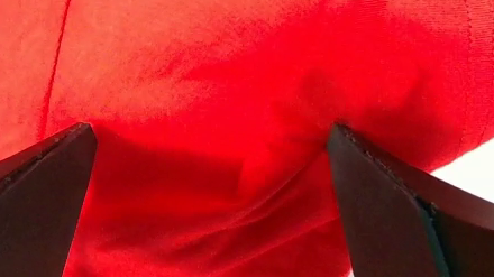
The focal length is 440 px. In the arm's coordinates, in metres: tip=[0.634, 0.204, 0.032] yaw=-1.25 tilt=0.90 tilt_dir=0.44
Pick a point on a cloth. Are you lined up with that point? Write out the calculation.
Cloth: at (208, 35)
Spot straight below the gripper: (210, 135)
Gap right in the image ≈ 0.001 m
Gap up in the image ≈ 0.032 m
Image right, in the arm's axes = (cos(yaw), sin(yaw)) = (cos(-1.25), sin(-1.25)) = (0.315, -0.949)
Image up, in the arm's axes = (-sin(yaw), cos(yaw)) = (0.949, 0.315)
Move = gap right × image right + gap up × image up = 0.001 × (0.315, -0.949) + 0.032 × (0.949, 0.315) = (0.031, 0.009) m
New position = tip + move = (0.634, 0.204) + (0.031, 0.009) = (0.665, 0.213) m
Distance to move = √(0.031² + 0.009²) = 0.032 m
Lined up (within 0.02 m)? 0.032 ≥ 0.02, so no
